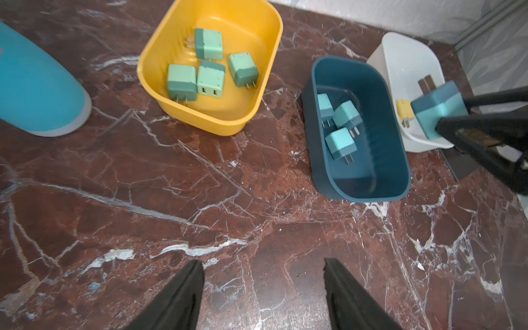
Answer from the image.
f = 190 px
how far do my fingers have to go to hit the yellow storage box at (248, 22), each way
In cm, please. left 2.7, then up 15.5, then forward 37.3
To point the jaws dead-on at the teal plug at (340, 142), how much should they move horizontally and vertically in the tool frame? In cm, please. right 13.9, then down 3.0
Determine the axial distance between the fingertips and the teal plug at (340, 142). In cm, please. 25.1
